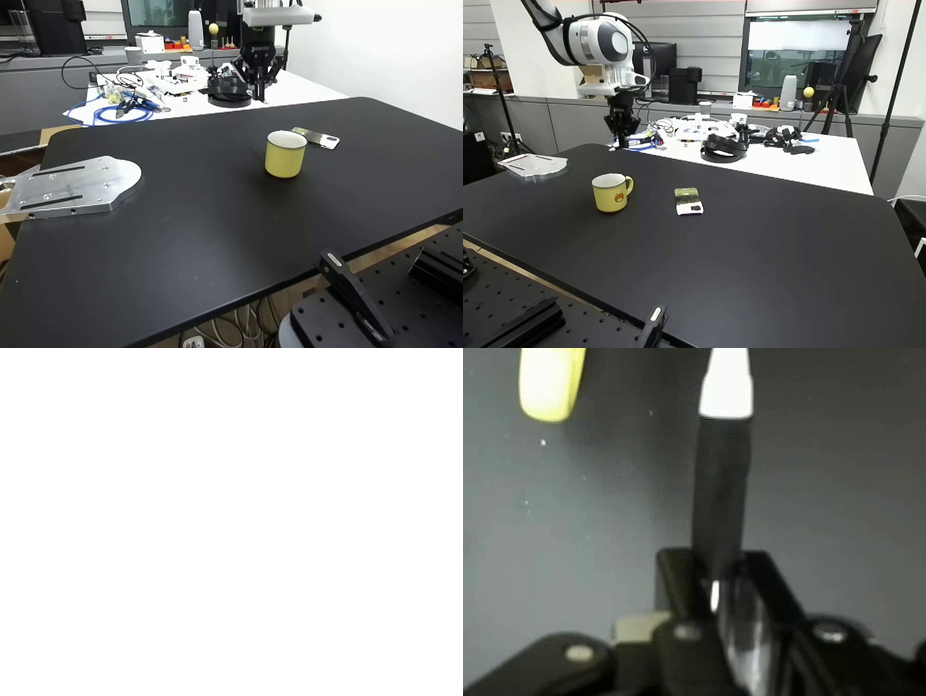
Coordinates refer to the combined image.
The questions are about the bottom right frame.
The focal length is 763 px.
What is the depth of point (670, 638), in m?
0.126
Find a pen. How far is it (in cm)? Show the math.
Location: (724, 458)
Endpoints: (695, 454), (751, 458)
Span in pixels = √((751 - 695)² + (458 - 454)²) = 56 px
Actual span ≈ 1.2 cm
Depth = focal length · actual span / span in pixels = 763 · 1.2 / 56 = 16.4 cm
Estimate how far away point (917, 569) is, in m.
0.322
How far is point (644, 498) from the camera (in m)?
0.319
